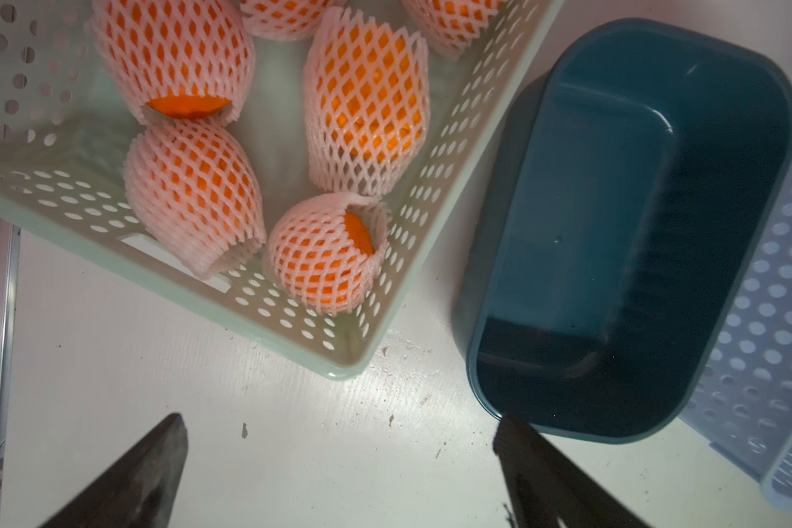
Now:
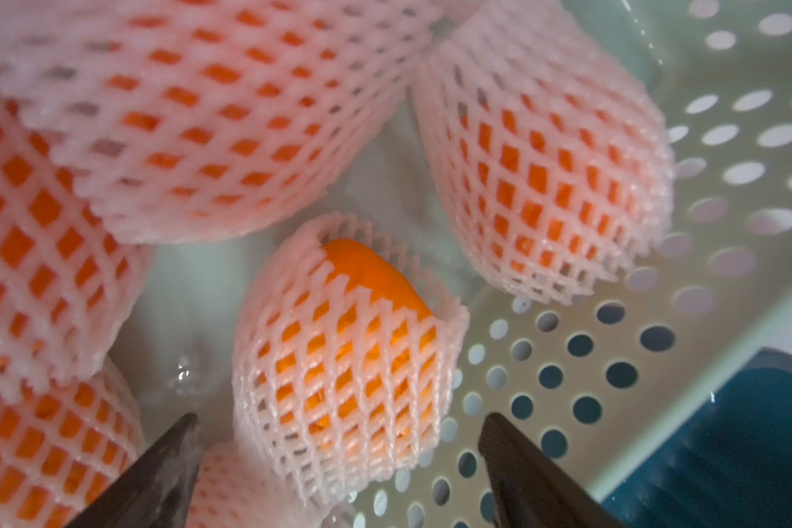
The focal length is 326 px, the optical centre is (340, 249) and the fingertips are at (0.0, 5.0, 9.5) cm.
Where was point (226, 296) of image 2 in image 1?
[292, 113]
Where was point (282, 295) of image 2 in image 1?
[329, 34]
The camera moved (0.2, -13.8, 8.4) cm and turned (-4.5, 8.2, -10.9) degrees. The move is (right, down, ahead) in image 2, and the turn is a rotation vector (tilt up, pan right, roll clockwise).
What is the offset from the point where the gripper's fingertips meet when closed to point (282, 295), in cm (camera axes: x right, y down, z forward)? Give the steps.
In image 1: (329, 34)
Lens distortion: small, but non-square pixels can throw off triangulation
Depth ≈ 9.6 cm
Right of the camera = (x − centre x) × depth / focal length = (282 − 340) × 9.6 / 326 = -1.7 cm
Down from the camera = (y − centre y) × depth / focal length = (295 − 249) × 9.6 / 326 = 1.4 cm
From the fingertips = (right, down, depth) − fingertips = (-1.7, 1.4, 9.6) − (0.0, 5.0, 9.5) = (-1.7, -3.6, 0.1) cm
Would closing now pinch that exact spot? no
